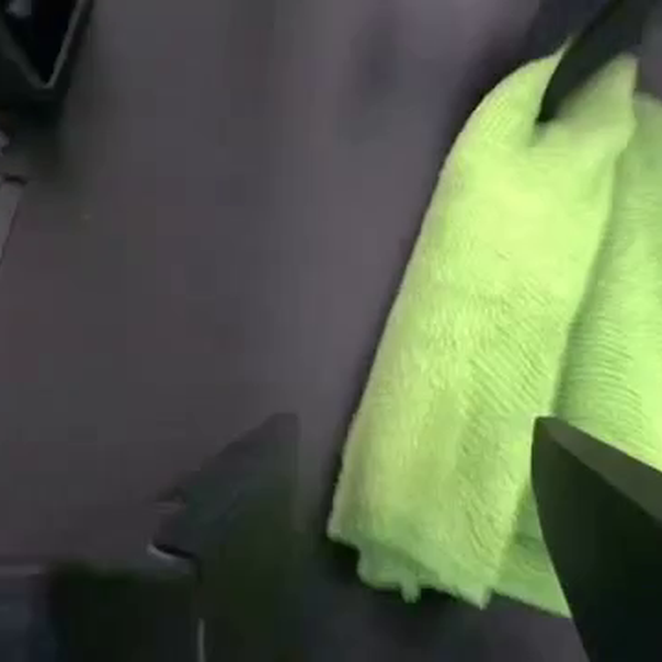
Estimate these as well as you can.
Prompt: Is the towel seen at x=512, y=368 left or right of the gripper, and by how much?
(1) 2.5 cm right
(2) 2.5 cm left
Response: 1

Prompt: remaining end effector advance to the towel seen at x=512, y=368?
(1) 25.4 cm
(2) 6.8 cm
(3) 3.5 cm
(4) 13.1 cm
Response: 3

